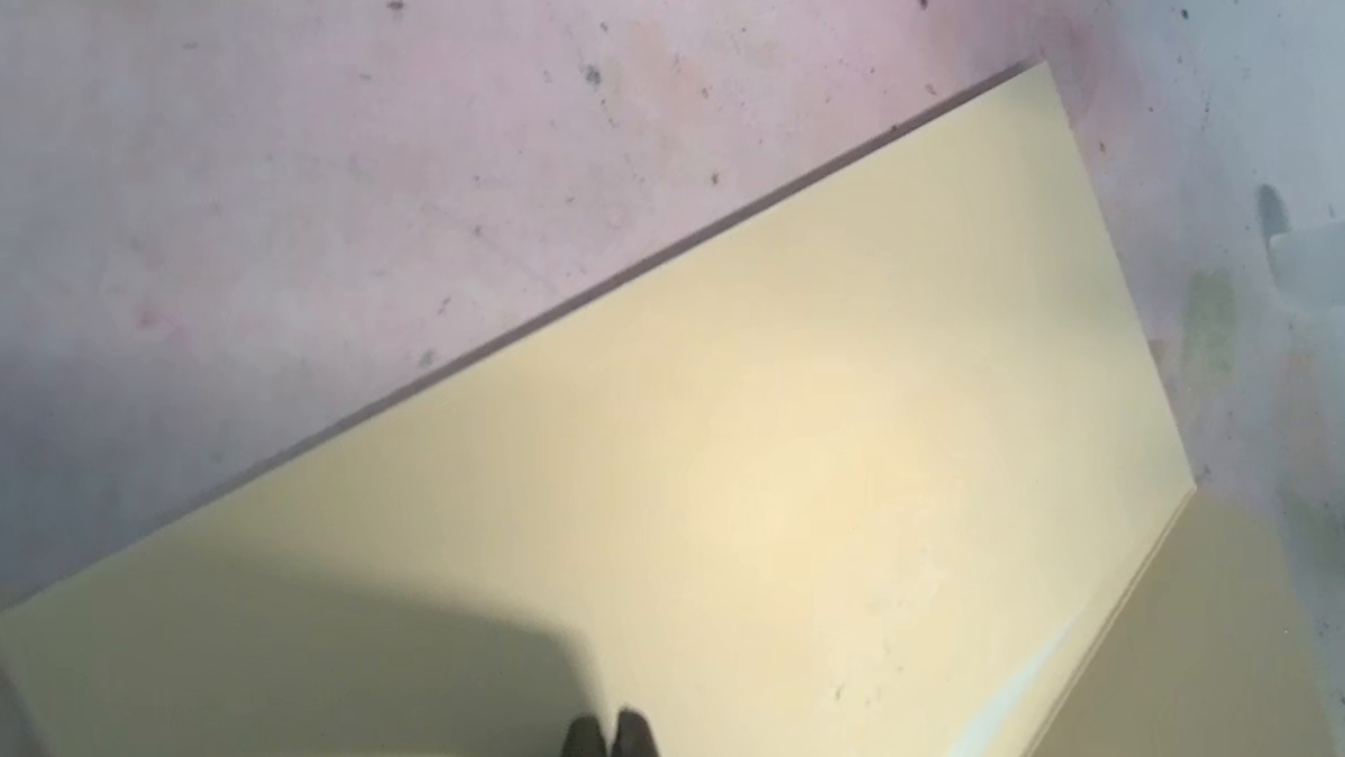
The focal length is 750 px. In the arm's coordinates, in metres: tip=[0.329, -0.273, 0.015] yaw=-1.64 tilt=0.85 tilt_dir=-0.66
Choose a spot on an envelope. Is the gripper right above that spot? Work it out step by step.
Envelope: at (719, 485)
Where the gripper would land: (572, 737)
Offset right in the image ≈ 0.025 m
Offset up in the image ≈ 0.030 m
Image right, in the arm's axes = (cos(yaw), sin(yaw)) = (cos(-1.64), sin(-1.64)) = (-0.069, -0.998)
Image up, in the arm's axes = (-sin(yaw), cos(yaw)) = (0.998, -0.069)
Move = offset right × image right + offset up × image up = 0.025 × (-0.069, -0.998) + 0.030 × (0.998, -0.069) = (0.028, -0.027) m
Target = tip + move = (0.329, -0.273) + (0.028, -0.027) = (0.357, -0.300) m
Length of the move = √(0.028² + (-0.027)²) = 0.039 m
Lined up (within 0.02 m)? 0.039 ≥ 0.02, so no
